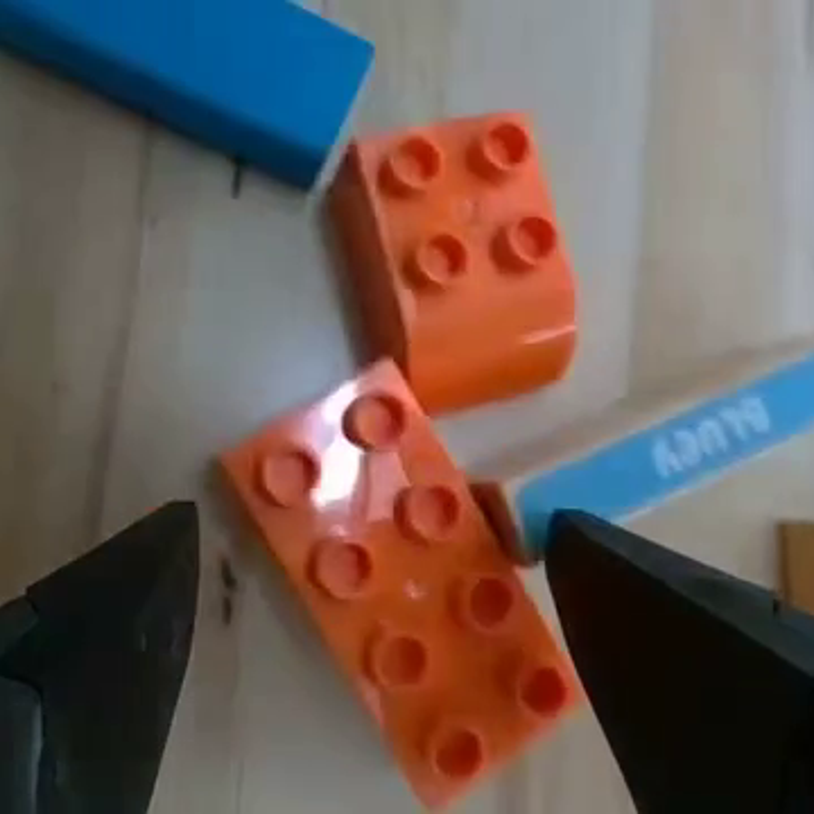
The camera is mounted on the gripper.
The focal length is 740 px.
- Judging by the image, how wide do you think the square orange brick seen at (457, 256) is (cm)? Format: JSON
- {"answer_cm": 3.4}
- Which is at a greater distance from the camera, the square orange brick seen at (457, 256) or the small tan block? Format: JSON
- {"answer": "small tan block"}
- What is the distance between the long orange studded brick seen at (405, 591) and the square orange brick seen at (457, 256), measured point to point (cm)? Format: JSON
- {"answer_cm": 5.3}
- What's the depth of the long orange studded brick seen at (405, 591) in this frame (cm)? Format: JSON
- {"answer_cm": 11.0}
